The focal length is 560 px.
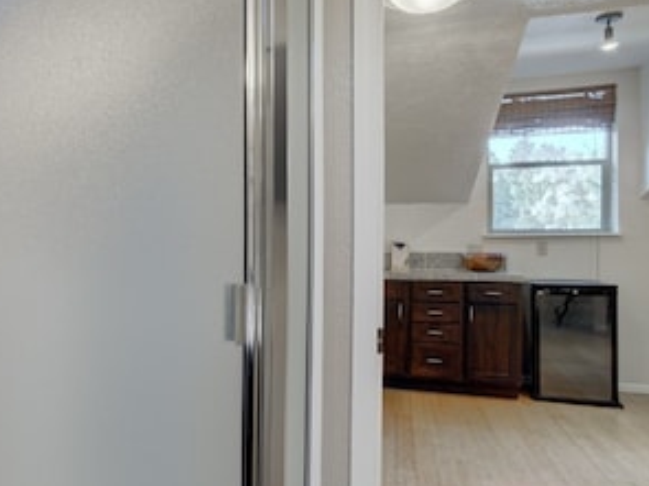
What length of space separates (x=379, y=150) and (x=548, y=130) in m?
4.31

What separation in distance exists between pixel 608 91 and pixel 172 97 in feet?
16.9

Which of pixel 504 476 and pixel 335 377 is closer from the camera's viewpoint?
pixel 335 377

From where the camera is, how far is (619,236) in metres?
5.32

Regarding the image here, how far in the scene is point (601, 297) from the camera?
191 inches

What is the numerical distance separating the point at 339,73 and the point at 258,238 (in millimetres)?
714

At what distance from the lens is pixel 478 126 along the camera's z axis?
4181mm

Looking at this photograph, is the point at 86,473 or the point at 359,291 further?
the point at 359,291

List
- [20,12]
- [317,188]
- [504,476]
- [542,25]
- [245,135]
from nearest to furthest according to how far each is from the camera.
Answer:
[20,12]
[245,135]
[317,188]
[504,476]
[542,25]

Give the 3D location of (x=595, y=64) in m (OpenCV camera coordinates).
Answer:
(2.02, -1.42, 5.21)

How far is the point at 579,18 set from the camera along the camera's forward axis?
4.04 metres

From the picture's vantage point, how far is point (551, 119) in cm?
544

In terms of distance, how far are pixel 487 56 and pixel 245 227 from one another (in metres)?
2.86

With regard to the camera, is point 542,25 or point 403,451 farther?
point 542,25

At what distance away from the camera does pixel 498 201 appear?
552 centimetres

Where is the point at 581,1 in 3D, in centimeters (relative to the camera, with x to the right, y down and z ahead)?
(113, -113, 304)

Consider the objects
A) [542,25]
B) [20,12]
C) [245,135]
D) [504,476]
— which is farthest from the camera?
[542,25]

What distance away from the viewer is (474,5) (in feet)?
9.62

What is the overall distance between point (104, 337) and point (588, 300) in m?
4.59

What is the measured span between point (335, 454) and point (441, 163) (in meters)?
3.40

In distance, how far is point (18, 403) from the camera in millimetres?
750

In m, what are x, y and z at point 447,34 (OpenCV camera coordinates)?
(0.58, -1.10, 3.23)

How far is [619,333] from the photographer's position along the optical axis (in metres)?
5.29
